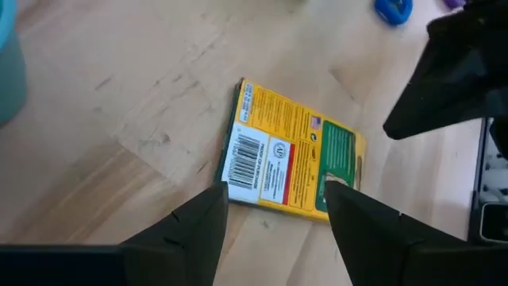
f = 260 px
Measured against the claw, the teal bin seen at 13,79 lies left.
